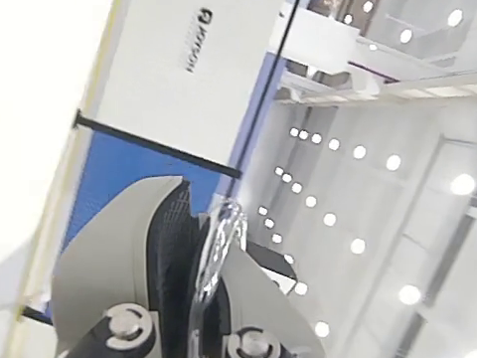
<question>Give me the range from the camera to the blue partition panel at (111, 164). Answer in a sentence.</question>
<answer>Seen from the camera, the blue partition panel at (111, 164) lies at a depth of 308.6 cm.</answer>
